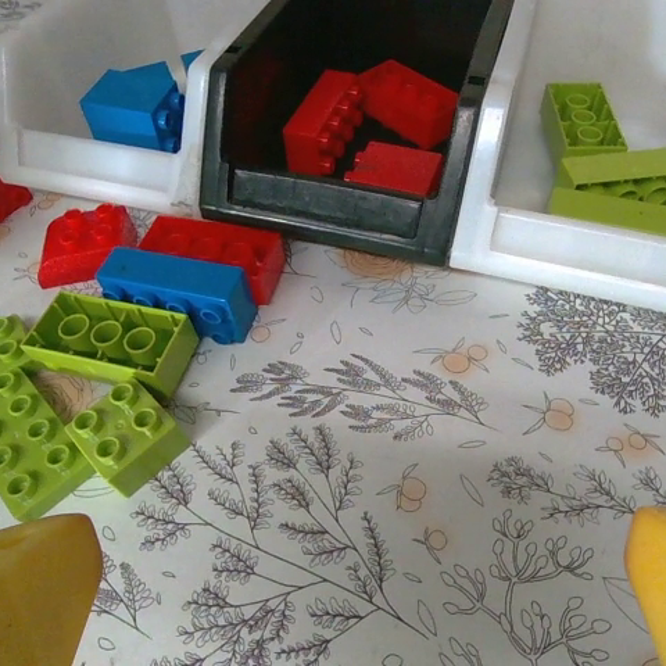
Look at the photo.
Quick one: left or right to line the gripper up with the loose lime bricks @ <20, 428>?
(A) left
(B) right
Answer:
A
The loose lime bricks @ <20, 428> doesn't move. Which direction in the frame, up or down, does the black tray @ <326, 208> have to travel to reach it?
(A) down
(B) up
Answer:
A
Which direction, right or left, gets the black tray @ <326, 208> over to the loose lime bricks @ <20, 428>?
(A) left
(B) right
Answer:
A
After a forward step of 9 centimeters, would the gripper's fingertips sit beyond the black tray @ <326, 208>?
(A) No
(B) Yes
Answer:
A
